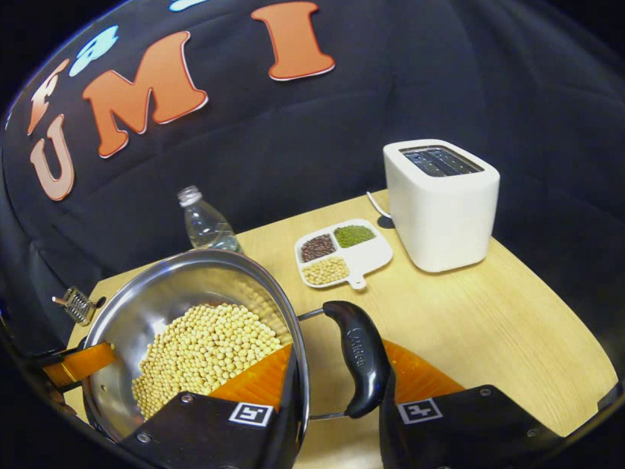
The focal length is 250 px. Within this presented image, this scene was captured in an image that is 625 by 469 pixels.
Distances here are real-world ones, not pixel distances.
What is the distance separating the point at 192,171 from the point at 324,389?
57.1cm

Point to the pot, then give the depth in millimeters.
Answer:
(186, 321), 205 millimeters

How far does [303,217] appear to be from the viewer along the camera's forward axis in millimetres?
545

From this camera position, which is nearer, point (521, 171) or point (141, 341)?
point (141, 341)

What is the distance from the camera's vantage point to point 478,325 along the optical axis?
216 millimetres

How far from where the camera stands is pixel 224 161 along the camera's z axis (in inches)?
21.01

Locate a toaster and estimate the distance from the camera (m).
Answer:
(441, 203), 0.237 m

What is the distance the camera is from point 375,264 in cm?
34.3

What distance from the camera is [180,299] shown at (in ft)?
0.699

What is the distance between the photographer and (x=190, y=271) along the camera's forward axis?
20.2 cm

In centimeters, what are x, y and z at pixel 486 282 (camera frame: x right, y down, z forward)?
(23.4, 7.4, 26.1)

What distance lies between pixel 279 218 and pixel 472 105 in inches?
26.79

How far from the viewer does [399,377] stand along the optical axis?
0.279ft

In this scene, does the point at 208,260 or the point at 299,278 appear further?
the point at 299,278

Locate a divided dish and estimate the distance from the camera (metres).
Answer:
(342, 253), 0.383 metres

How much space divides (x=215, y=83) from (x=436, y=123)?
57.7 centimetres

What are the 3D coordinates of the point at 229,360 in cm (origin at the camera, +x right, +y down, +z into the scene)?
(-6.8, 11.3, 16.2)

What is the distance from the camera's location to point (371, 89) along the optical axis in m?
0.487

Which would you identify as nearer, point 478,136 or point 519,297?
point 519,297

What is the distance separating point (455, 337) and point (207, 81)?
0.690 metres
